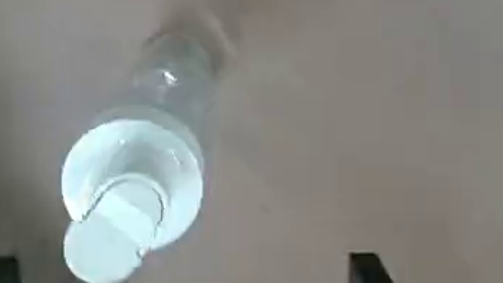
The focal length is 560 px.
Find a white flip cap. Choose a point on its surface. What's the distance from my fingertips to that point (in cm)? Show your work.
Where the fingertips would meet: at (191, 257), depth: about 15.6 cm
White flip cap: at (107, 246), depth: about 20.4 cm
Forward = object depth - fingertip depth = 20.4 - 15.6 = 4.8 cm
Right of the fingertips: about -3.4 cm
Down from the fingertips: about 1.3 cm
Straight-line distance = sqrt(forward^2 + right^2 + down^2) = sqrt(4.8^2 + (-3.4)^2 + 1.3^2) = 6.0 cm
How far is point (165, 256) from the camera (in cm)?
48.8
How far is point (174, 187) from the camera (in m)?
0.23
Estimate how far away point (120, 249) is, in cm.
20.5
